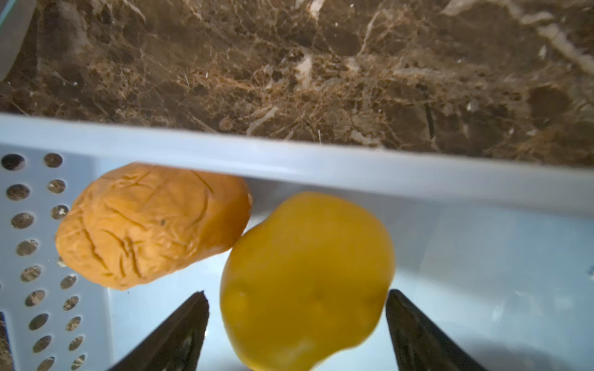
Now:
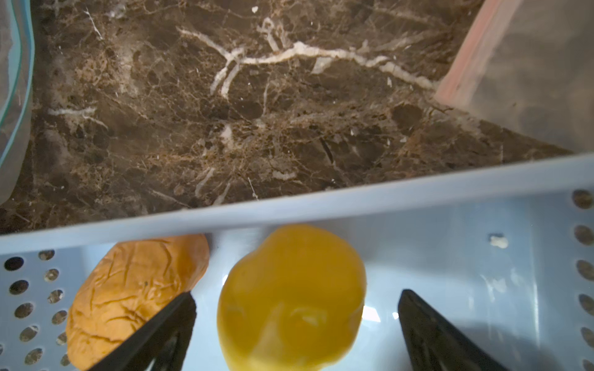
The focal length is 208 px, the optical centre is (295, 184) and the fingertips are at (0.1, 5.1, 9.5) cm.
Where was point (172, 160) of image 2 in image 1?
[224, 83]
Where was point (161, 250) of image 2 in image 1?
[201, 197]
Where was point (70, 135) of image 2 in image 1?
[92, 16]
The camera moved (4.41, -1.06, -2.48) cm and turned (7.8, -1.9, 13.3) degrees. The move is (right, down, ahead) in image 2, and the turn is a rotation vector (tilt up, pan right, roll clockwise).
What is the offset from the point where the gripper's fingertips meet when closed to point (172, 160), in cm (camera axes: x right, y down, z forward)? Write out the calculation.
In image 1: (224, 83)
Lens distortion: small
Without the rotation = (224, 83) rotated by (-7.8, 1.9, -13.3) degrees = (218, 133)
Parallax in x = 218 - 172 = 46 px
Pixels from centre = 218 - 295 = -77 px
Depth = (focal length × move right - pixels from centre × move ahead) / parallax = (208 × 4.41 - (-77) × (-2.48)) / 46 = (917.28 - 190.96) / 46 = 726.32 / 46 = 15.8 cm
Right of the camera = (x - centre x) × depth / focal length = (172 - 295) × 15.8 / 208 = -9.3 cm
Down from the camera = (y - centre y) × depth / focal length = (160 - 184) × 15.8 / 208 = -1.8 cm
Offset = (right, down, depth) - fingertips = (-9.3, -1.8, 15.8) - (0.1, 5.1, 9.5) = (-9.4, -6.9, 6.3) cm
If I closed now, would that point be between the fingertips? no
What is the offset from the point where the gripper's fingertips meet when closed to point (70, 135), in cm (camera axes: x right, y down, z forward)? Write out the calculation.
In image 1: (92, 16)
Lens distortion: small, but non-square pixels can throw off triangulation
Depth ≈ 16.7 cm
Right of the camera ≈ -18.2 cm
Down from the camera ≈ -3.7 cm
Offset = (right, down, depth) - fingertips = (-18.2, -3.7, 16.7) - (0.1, 5.1, 9.5) = (-18.3, -8.8, 7.2) cm
If I closed now, would that point be between the fingertips? no
